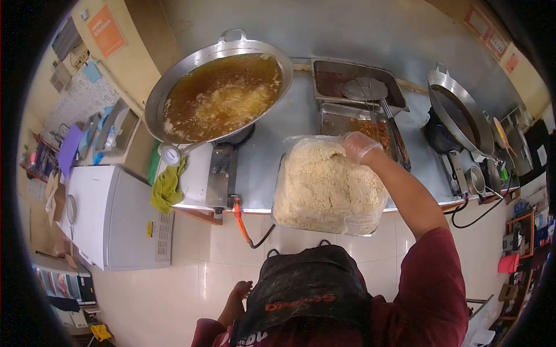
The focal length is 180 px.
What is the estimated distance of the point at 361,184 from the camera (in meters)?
0.500

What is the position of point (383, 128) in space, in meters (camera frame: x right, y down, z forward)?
(0.455, -0.226, 0.780)

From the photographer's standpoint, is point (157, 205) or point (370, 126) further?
point (370, 126)

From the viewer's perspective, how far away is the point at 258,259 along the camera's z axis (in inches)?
54.27

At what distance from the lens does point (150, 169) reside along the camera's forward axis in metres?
1.000

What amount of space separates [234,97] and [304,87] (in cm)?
51.9

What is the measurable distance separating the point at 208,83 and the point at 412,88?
1.147 meters

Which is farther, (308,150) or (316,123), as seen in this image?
(316,123)

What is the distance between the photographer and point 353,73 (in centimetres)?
82.3

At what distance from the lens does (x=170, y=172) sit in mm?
661

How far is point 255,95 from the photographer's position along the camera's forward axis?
1.734ft

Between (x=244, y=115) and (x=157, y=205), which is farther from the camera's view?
(x=157, y=205)

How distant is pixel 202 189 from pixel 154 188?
26.4 cm

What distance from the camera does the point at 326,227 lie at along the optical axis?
53.0cm

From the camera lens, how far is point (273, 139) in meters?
0.756

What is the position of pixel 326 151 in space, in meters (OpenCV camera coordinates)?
(0.108, -0.067, 0.529)

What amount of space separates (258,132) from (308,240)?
1.140 m

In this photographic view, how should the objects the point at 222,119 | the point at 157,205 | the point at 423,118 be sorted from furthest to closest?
the point at 423,118 > the point at 157,205 > the point at 222,119

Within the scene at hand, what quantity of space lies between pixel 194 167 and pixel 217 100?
32.9 cm

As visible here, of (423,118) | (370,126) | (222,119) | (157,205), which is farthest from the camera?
(423,118)

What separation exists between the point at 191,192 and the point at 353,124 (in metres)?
0.779

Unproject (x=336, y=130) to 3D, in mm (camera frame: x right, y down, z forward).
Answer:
(209, -204, 799)

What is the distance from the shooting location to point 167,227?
107.3cm
